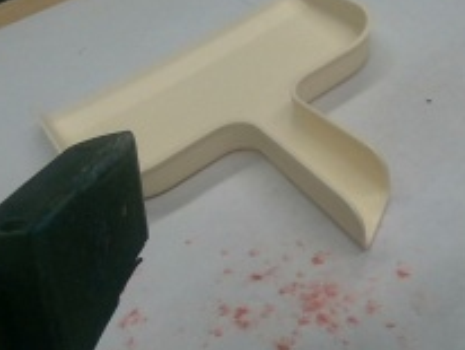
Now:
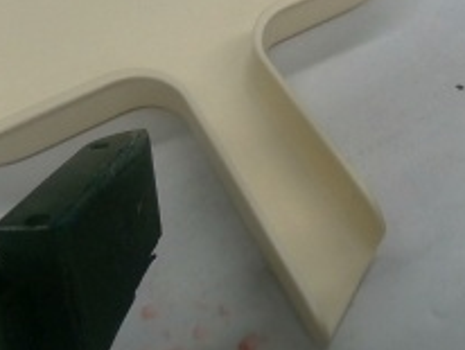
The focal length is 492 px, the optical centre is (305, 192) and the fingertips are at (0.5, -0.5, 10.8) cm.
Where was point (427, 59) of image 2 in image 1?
[405, 91]
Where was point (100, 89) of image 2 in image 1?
[209, 134]
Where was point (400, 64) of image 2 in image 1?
[388, 96]
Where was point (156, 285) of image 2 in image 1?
[257, 238]
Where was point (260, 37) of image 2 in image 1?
[295, 91]
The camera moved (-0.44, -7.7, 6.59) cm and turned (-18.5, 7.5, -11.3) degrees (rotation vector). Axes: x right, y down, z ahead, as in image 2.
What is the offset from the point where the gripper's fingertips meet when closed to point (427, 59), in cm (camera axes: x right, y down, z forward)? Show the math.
In image 1: (405, 91)
Lens distortion: small
With the camera's turn undone = (405, 91) rotated by (18.5, -7.5, 11.3) degrees = (384, -69)
Disparity in y = -69 - 59 = -128 px
Pixels from centre = -69 - 192 = -261 px
Depth = (focal length × move down - pixels from centre × move ahead) / disparity = (492 × (-7.7) - (-261) × 6.59) / (-128) = (-3788.4 - (-1719.99)) / (-128) = -2068.41 / (-128) = 16.2 cm
Right of the camera = (x - centre x) × depth / focal length = (427 - 305) × 16.2 / 492 = 4.0 cm
Down from the camera = (y - centre y) × depth / focal length = (59 - 192) × 16.2 / 492 = -4.4 cm
From the fingertips = (right, down, depth) - fingertips = (4.0, -4.4, 16.2) - (0.5, -0.5, 10.8) = (3.5, -3.9, 5.4) cm
Between the fingers? no
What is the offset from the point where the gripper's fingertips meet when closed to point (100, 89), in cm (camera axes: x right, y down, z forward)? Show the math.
In image 1: (209, 134)
Lens distortion: small
With the camera's turn undone = (209, 134) rotated by (18.5, -7.5, 11.3) degrees = (158, -73)
Disparity in y = -73 - 89 = -162 px
Pixels from centre = -73 - 192 = -265 px
Depth = (focal length × move down - pixels from centre × move ahead) / disparity = (492 × (-7.7) - (-265) × 6.59) / (-162) = (-3788.4 - (-1746.35)) / (-162) = -2042.05 / (-162) = 12.6 cm
Right of the camera = (x - centre x) × depth / focal length = (100 - 305) × 12.6 / 492 = -5.2 cm
Down from the camera = (y - centre y) × depth / focal length = (89 - 192) × 12.6 / 492 = -2.6 cm
From the fingertips = (right, down, depth) - fingertips = (-5.2, -2.6, 12.6) - (0.5, -0.5, 10.8) = (-5.7, -2.1, 1.8) cm
Between the fingers? no
